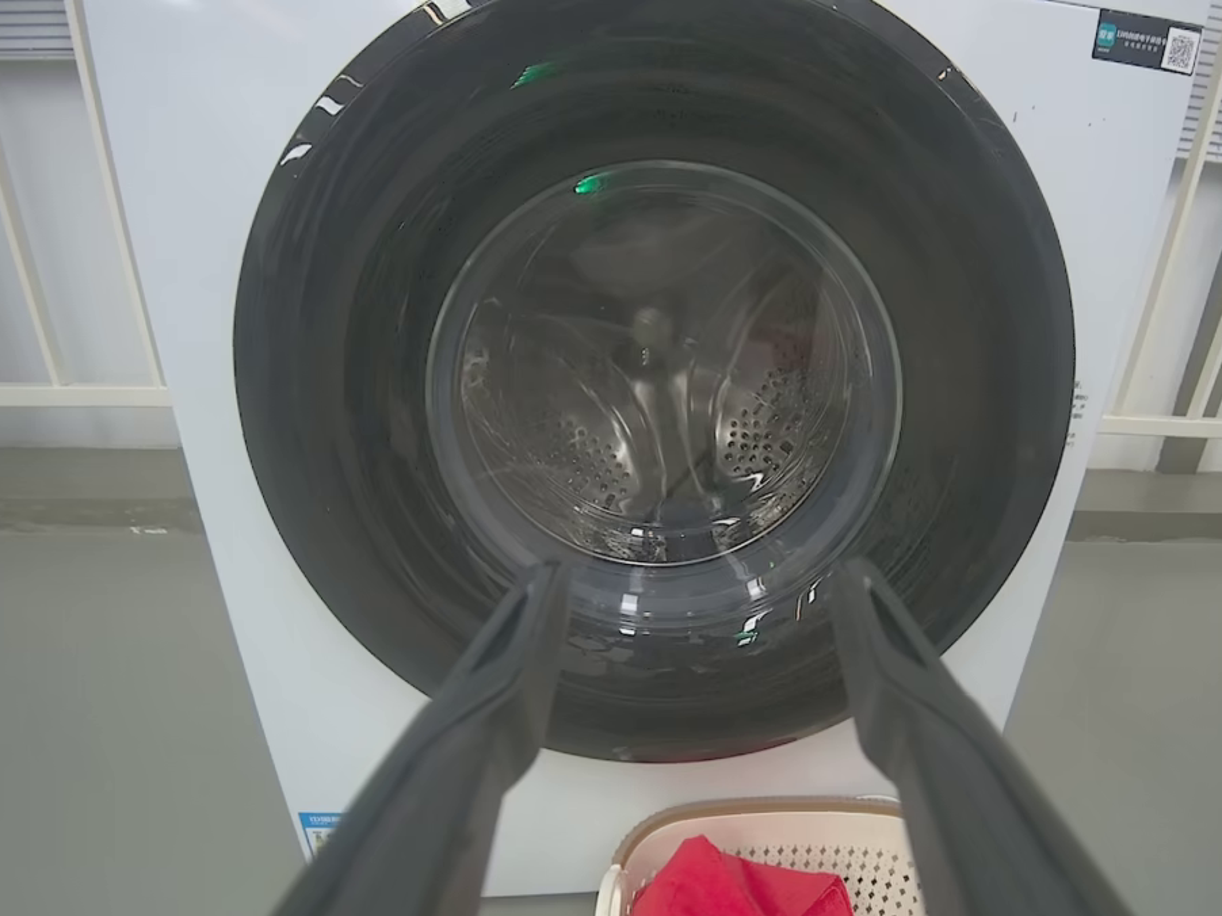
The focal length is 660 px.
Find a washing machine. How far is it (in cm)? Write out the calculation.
Pixel: (640, 279)
Opposite edges: (184, 447), (1087, 447)
Size in the image = 1087 - 184 = 903 px
True size ≈ 58.8 cm
Distance from the camera = focal length * true size / size in the image = 660 * 58.8 / 903 = 43.0 cm
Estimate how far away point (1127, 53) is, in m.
0.359
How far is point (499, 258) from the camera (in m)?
0.382
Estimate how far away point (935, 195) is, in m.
0.351
